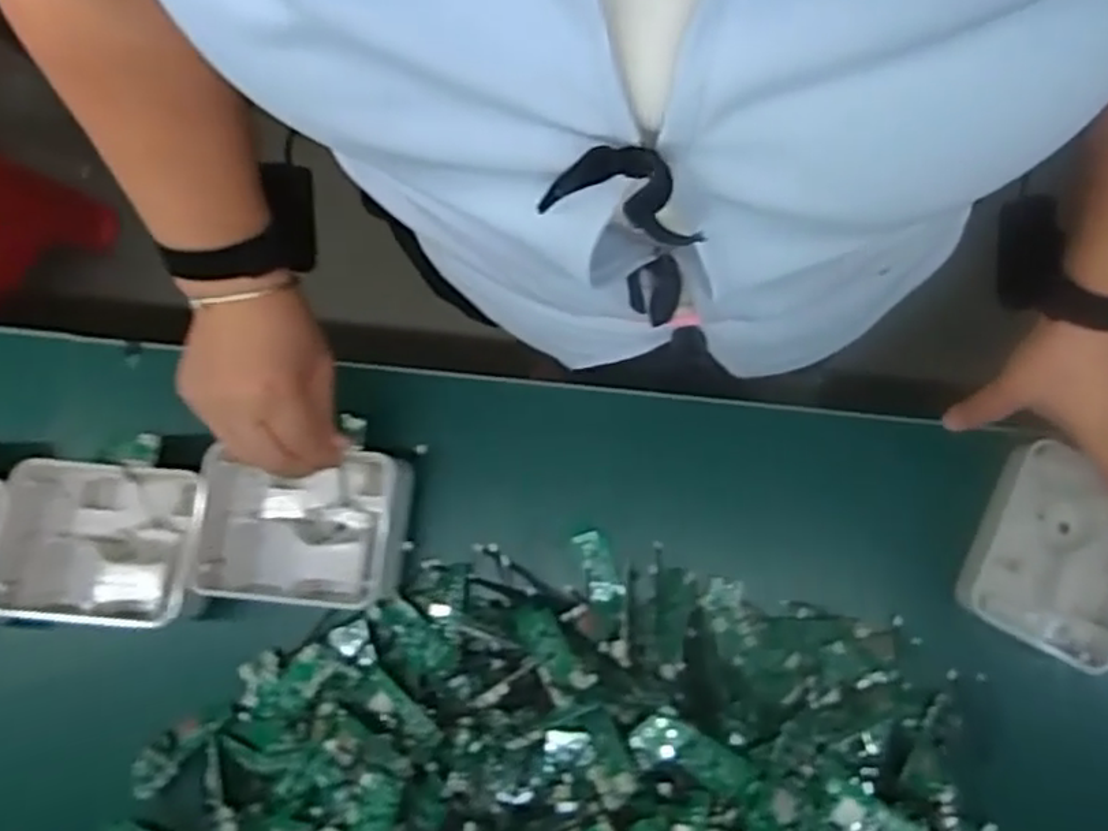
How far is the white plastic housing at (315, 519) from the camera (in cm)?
56.0
